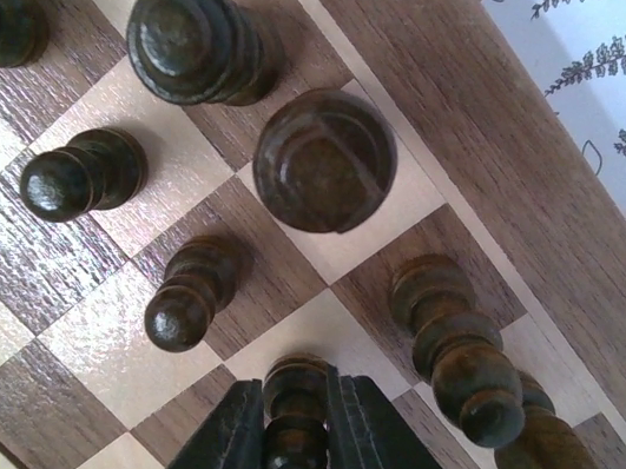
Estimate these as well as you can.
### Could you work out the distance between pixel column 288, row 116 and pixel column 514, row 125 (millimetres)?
About 64 millimetres.

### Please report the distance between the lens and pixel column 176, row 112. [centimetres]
Roughly 9.7 centimetres from the viewpoint.

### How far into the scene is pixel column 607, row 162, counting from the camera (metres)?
I'd say 0.124 metres.

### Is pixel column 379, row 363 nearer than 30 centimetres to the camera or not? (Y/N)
Y

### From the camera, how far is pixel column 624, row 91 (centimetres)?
About 11.9 centimetres from the camera.

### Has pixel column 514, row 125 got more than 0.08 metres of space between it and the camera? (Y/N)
Y

